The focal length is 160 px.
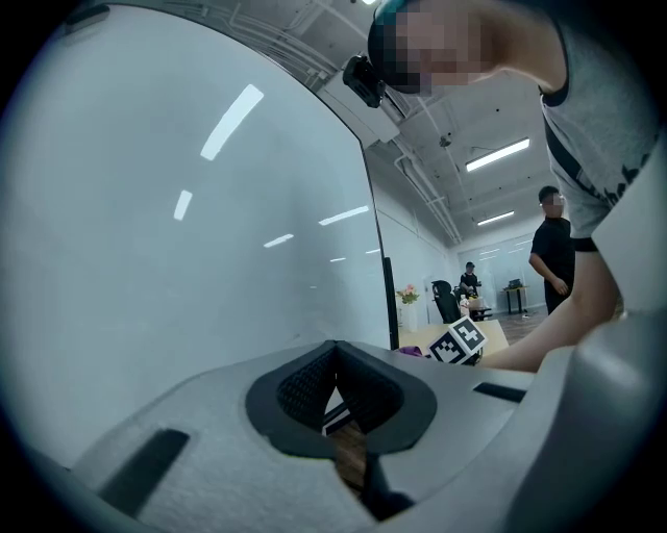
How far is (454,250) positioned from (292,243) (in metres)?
5.263

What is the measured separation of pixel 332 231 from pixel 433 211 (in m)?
3.530

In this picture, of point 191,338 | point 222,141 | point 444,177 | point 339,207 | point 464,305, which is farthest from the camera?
point 444,177

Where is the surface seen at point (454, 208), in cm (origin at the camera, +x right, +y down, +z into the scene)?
(359.0, -157.5, 372.4)

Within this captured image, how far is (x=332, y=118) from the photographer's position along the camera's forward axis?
45.6 cm

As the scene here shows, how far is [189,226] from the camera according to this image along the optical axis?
13.1 cm

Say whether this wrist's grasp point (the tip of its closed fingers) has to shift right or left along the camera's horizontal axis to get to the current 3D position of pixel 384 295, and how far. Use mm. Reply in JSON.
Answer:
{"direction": "right", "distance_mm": 144}

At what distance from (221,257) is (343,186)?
0.337m

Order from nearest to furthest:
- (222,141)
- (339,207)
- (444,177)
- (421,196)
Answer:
1. (222,141)
2. (339,207)
3. (421,196)
4. (444,177)

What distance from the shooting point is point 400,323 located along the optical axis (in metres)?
1.122

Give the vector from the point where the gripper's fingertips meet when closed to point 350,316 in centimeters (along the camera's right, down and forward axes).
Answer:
(3.2, 5.2, 18.9)

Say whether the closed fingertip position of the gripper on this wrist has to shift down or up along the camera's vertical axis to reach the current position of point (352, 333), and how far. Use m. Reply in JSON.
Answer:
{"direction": "down", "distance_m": 0.085}

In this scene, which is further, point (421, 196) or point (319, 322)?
point (421, 196)

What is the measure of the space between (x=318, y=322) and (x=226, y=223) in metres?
0.188

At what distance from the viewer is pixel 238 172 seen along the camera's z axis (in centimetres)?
18.0

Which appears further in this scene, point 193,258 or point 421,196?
point 421,196

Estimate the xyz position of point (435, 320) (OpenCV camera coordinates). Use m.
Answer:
(1.852, 1.007, 2.402)

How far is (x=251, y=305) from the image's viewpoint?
0.169 meters

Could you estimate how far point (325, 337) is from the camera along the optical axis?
9.49 inches

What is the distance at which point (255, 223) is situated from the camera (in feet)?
0.631

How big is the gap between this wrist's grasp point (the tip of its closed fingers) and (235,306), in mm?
121

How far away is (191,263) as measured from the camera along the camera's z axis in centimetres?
12.8

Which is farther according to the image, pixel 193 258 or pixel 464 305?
pixel 464 305

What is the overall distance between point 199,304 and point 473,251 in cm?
533.0

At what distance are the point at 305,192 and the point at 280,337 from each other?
24.5 centimetres

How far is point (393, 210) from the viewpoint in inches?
87.63

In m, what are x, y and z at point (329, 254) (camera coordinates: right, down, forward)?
(-0.001, -0.016, 0.291)
